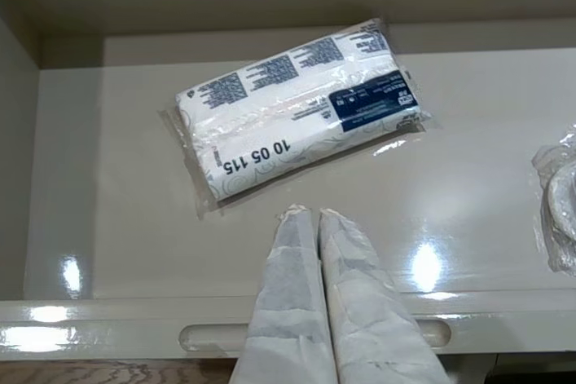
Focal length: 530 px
Query: How broad is the cloth at pixel (x=318, y=99)? (in meters)
Result: 0.097
Query: Report the longest visible dimension of the cloth at pixel (x=318, y=99). (in meters)
Result: 0.187
Query: Estimate the distance from the camera to the cloth at pixel (x=318, y=99). (in meters)
Result: 0.439
